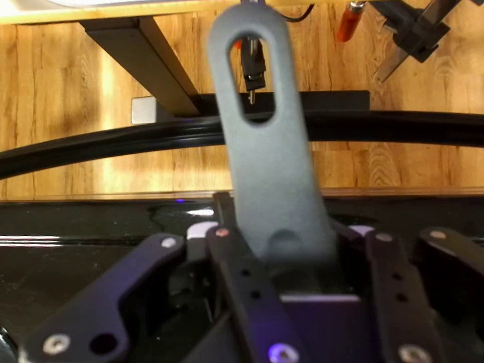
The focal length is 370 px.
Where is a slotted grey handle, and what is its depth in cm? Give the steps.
Location: (281, 213)
Endpoints: (228, 148), (305, 130)
Size in pixels = sqrt((305 - 228)^2 + (148 - 130)^2) = 79 px
True size: about 2.8 cm
Distance = focal length * true size / size in pixels = 370 * 2.8 / 79 = 13.1 cm
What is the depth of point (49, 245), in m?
0.233
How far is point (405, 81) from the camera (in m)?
1.043
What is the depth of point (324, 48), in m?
1.086
